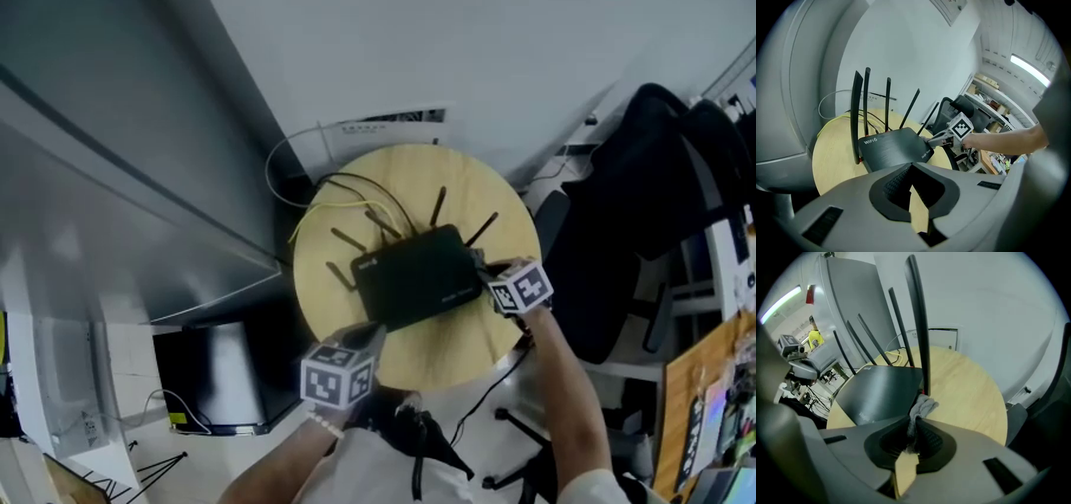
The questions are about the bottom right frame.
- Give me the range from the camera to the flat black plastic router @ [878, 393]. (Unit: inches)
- Roughly 6.0 inches
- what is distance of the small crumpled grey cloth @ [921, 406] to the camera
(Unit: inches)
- Roughly 4.7 inches
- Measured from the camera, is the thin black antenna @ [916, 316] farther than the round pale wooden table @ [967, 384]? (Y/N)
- N
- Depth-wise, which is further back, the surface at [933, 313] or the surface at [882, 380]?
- The surface at [933, 313]
